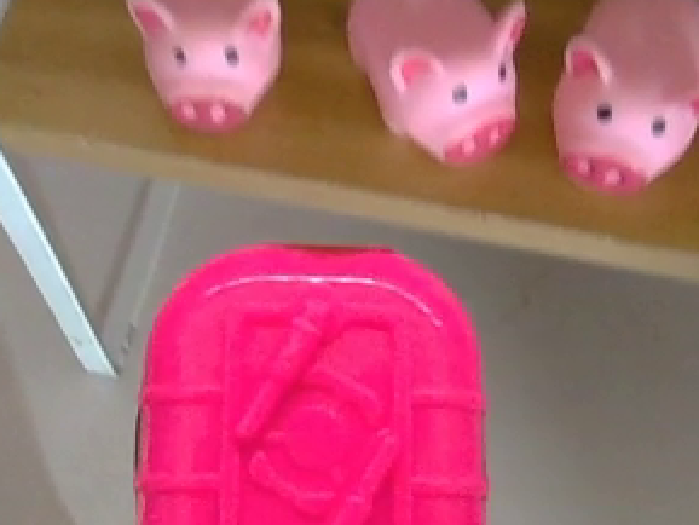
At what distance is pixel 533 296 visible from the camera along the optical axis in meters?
0.385

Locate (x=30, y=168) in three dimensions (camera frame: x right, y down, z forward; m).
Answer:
(-0.138, -0.041, 0.404)

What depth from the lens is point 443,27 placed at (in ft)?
0.674

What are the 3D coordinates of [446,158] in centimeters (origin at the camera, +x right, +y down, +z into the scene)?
(2.1, -2.3, 21.5)

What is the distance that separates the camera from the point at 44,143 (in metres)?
0.226

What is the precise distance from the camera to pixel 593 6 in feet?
0.717

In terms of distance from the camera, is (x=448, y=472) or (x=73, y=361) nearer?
(x=448, y=472)

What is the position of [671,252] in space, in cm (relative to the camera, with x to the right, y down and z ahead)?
(7.0, -0.2, 21.3)

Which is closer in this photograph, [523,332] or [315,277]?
[315,277]

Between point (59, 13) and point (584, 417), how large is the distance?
238 millimetres

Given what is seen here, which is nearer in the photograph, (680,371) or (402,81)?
(402,81)

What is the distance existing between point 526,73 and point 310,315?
0.556 feet

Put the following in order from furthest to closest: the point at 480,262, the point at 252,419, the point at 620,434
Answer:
the point at 480,262 → the point at 620,434 → the point at 252,419

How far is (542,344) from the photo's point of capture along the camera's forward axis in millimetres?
376

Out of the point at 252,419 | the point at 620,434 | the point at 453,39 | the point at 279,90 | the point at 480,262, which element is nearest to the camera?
the point at 252,419

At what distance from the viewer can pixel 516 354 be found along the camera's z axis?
37.4cm

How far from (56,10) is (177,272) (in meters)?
0.162

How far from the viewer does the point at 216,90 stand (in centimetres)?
21.1

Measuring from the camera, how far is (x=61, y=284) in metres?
0.290

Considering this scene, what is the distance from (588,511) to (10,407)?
220mm

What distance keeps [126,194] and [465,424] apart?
0.345m

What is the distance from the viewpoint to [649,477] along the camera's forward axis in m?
0.354
